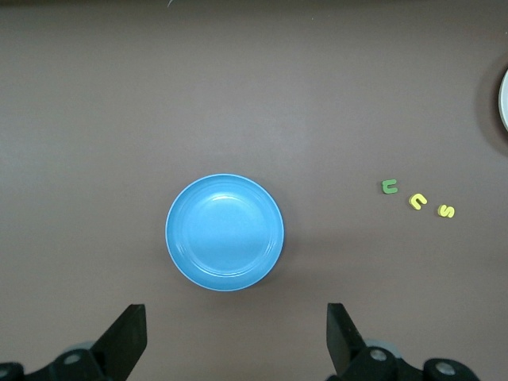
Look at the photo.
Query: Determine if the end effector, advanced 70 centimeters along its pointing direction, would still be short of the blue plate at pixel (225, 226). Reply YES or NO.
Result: NO
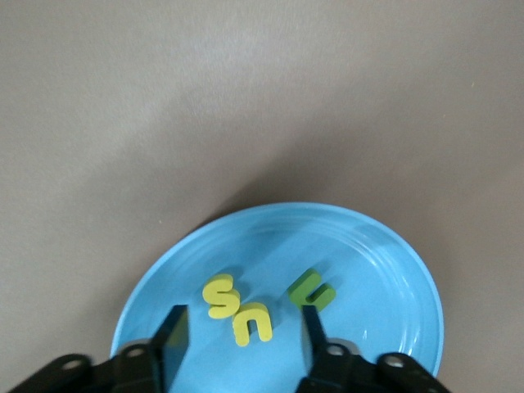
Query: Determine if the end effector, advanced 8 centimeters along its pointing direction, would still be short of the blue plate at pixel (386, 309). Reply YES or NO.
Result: NO
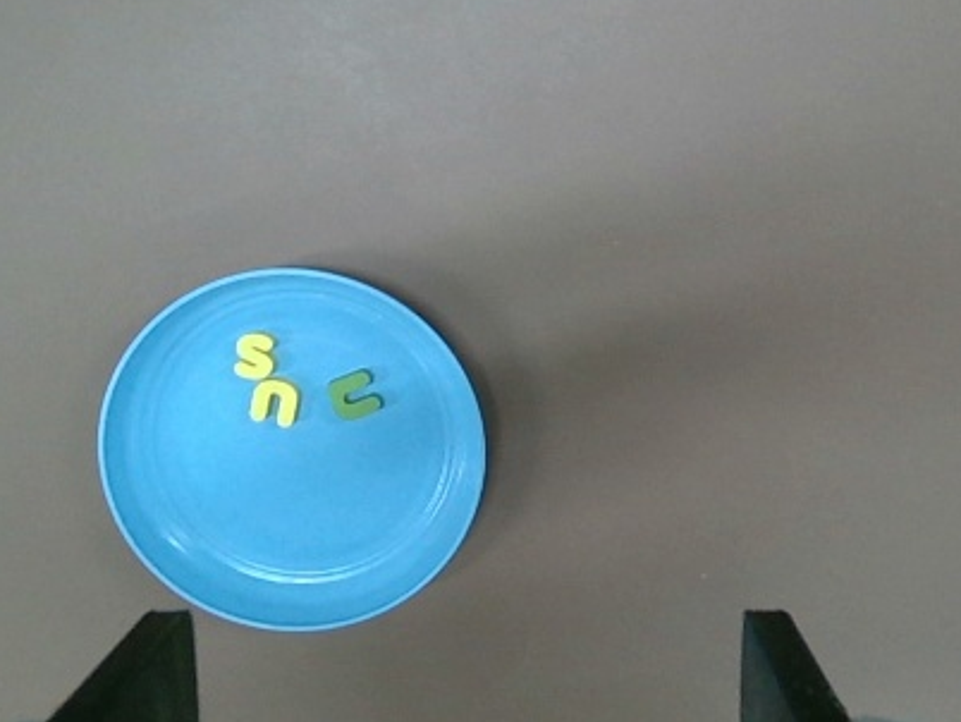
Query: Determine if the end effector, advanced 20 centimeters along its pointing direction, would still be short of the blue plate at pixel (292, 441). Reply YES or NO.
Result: YES
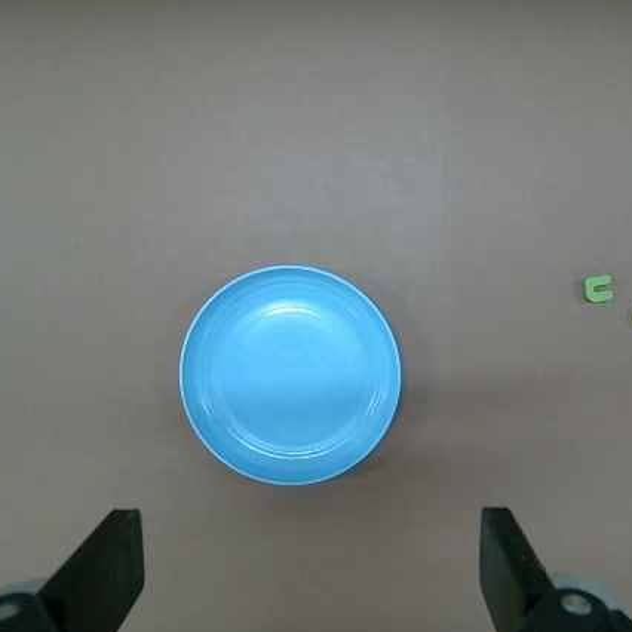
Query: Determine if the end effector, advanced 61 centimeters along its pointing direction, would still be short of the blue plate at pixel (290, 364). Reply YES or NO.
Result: NO
